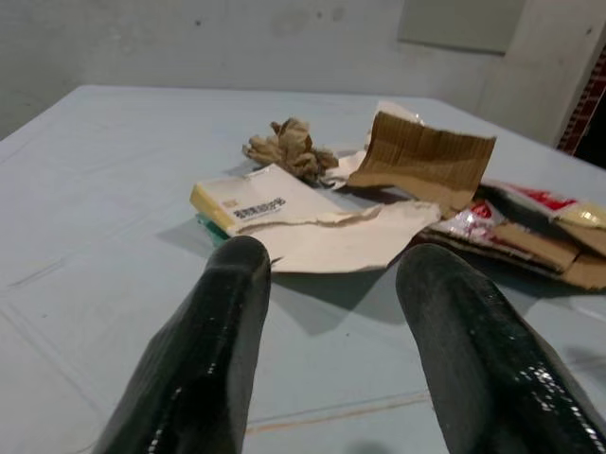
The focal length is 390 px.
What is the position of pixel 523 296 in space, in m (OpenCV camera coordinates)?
(0.141, 0.044, 0.250)

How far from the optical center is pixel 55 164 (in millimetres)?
373

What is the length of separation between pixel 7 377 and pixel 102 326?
1.62 inches

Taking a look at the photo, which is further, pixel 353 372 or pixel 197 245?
pixel 197 245

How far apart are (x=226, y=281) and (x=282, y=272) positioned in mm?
175

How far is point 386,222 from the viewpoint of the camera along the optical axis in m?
0.296

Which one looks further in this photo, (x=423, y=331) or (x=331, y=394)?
(x=331, y=394)

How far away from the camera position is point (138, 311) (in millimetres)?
205

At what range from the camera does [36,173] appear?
35.0cm

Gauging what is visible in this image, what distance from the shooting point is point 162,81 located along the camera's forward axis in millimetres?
836

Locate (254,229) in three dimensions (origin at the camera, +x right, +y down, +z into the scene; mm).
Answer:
(-36, 1, 265)

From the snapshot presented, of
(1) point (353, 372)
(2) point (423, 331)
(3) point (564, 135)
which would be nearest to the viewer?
(2) point (423, 331)

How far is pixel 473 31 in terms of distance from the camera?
87.4 centimetres

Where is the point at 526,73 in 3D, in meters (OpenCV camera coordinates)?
(0.543, -0.385, 0.945)

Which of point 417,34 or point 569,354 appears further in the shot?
point 417,34

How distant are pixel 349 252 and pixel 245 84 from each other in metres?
0.709

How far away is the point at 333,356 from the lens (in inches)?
7.58

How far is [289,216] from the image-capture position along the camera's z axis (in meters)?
0.300

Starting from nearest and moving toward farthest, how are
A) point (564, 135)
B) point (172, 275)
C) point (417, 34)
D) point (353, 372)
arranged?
1. point (353, 372)
2. point (172, 275)
3. point (417, 34)
4. point (564, 135)

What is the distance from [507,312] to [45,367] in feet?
0.622

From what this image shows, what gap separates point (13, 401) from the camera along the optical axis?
0.156 meters

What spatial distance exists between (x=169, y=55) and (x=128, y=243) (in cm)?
70.4

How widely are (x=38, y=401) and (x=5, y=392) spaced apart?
0.015 m
